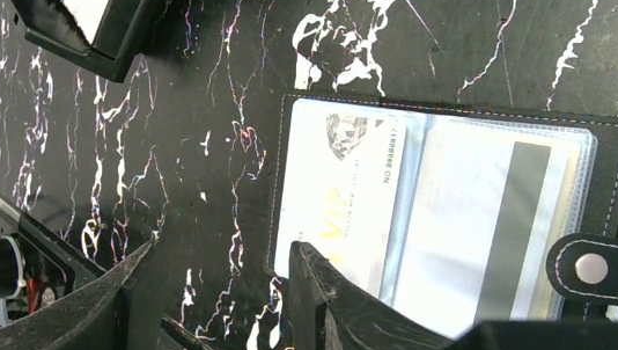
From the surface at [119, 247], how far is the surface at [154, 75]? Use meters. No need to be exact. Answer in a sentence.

A straight line from the surface at [119, 247] to the surface at [154, 75] would be 0.14 meters long.

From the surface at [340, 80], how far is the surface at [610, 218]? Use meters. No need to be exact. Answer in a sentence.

A straight line from the surface at [340, 80] to the surface at [610, 218] would be 0.13 meters long.

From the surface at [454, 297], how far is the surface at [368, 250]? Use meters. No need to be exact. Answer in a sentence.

A straight line from the surface at [454, 297] to the surface at [368, 250] would be 0.04 meters long.

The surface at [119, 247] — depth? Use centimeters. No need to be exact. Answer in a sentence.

Measured from the camera, the surface at [119, 247] is 39 centimeters away.

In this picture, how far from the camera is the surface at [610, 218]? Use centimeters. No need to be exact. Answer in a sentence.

The surface at [610, 218] sits 19 centimeters from the camera.

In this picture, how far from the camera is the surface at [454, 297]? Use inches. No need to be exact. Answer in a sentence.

The surface at [454, 297] is at a depth of 9 inches.

